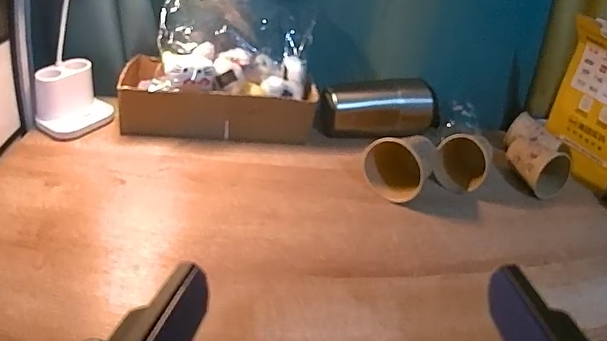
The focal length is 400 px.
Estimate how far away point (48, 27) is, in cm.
41.2
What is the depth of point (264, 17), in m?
0.519
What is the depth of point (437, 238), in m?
0.407
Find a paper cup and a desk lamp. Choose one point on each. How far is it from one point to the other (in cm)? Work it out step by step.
Paper cup: pixel (399, 164), depth: about 47.8 cm
Desk lamp: pixel (69, 112), depth: about 43.6 cm
Difference across the image: about 43.5 cm
Depth difference = 47.8 - 43.6 = 4.2 cm
Distance = sqrt(difference across the image^2 + depth difference^2) = sqrt(43.5^2 + 4.2^2) = 43.7 cm
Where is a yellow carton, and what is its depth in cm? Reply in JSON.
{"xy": [602, 94], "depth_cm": 52.8}
